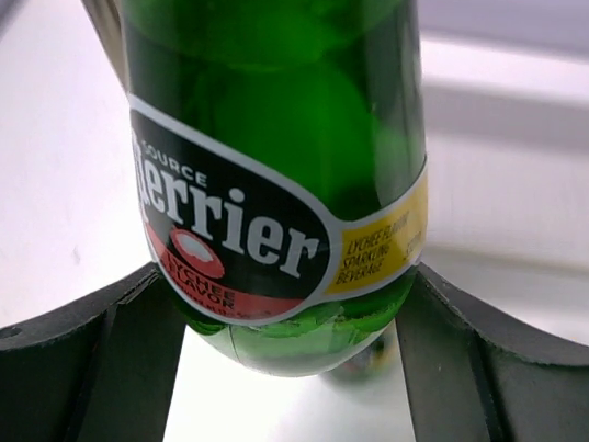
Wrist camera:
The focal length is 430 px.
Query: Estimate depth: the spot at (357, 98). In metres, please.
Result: 0.074
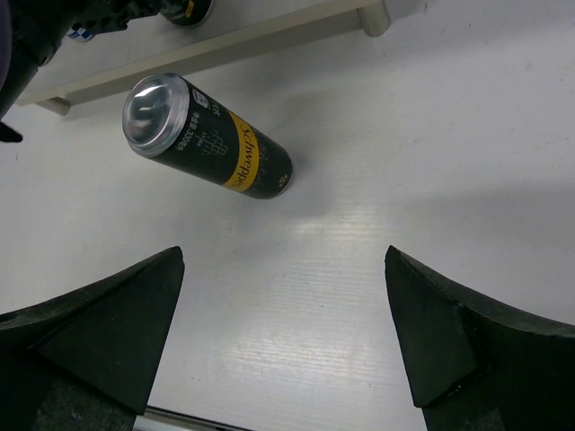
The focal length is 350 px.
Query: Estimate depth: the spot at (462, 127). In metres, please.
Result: 0.275
